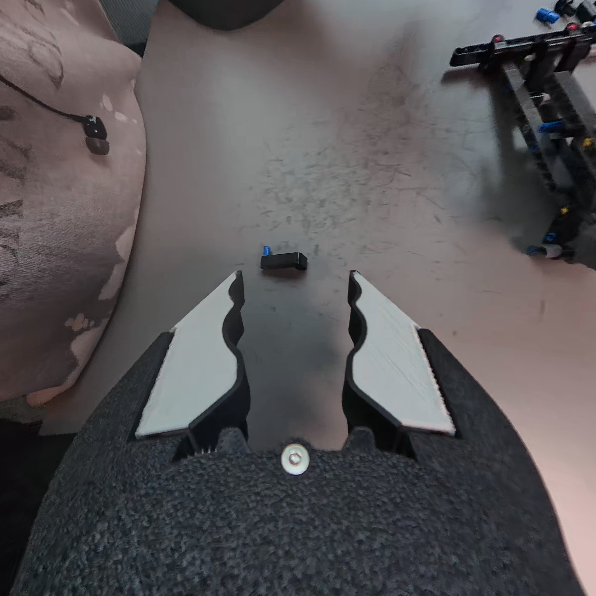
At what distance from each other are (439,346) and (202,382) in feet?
0.253

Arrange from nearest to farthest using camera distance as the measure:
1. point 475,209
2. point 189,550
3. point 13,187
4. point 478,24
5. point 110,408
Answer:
point 189,550 → point 110,408 → point 13,187 → point 475,209 → point 478,24

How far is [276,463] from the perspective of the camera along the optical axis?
2.01 inches

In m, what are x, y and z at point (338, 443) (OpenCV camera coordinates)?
(0.025, 0.090, 0.154)

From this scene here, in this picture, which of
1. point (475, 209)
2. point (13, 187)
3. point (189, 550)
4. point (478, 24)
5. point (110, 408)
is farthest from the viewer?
point (478, 24)

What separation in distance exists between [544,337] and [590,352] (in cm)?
2.5

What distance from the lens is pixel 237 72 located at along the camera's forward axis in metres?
0.216

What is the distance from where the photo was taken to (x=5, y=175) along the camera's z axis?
0.431ft

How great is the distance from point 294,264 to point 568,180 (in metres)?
0.168

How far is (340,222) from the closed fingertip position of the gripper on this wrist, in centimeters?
5.8

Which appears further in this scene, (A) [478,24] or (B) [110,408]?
(A) [478,24]

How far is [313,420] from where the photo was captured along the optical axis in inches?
6.22

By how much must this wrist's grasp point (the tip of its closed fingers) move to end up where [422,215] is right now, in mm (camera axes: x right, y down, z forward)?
(88, -43, 23)

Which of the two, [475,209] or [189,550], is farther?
[475,209]

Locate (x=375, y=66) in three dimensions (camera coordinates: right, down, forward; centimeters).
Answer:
(6.3, -18.8, 20.3)

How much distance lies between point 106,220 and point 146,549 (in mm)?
196

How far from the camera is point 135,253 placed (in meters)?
0.194

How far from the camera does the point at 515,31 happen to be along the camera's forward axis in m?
0.195

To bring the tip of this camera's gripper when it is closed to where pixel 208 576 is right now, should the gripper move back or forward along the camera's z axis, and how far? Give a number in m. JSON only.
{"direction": "back", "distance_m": 0.115}

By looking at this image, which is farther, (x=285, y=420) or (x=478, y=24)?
(x=478, y=24)

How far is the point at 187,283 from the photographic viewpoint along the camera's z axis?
0.605ft

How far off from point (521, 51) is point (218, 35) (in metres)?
0.242

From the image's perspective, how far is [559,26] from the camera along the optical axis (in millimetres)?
191

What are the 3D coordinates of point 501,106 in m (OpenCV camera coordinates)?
(0.150, -0.142, 0.185)

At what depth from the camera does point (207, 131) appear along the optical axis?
20.8 cm

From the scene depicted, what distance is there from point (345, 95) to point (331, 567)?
263mm

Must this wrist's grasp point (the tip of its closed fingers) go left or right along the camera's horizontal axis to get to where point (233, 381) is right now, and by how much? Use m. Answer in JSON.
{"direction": "left", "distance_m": 0.019}
